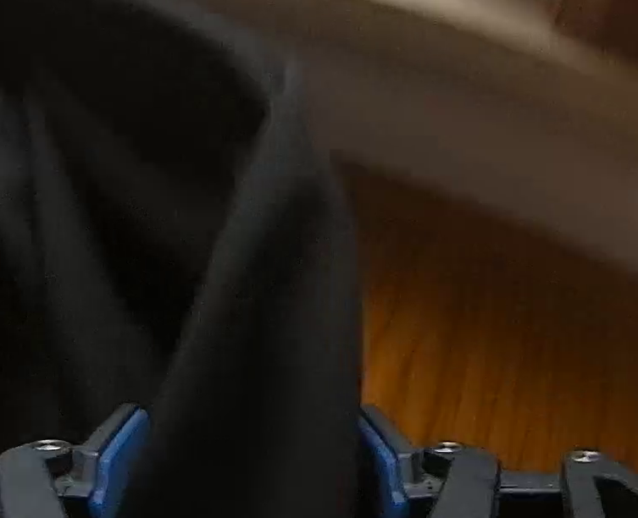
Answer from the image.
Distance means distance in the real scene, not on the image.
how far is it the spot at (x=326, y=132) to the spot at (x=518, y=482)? 12.8 inches
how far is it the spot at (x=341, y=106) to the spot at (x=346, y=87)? 0.5 inches
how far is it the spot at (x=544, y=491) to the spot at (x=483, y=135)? 12.7 inches
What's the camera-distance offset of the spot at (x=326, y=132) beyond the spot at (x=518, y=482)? 12.0 inches
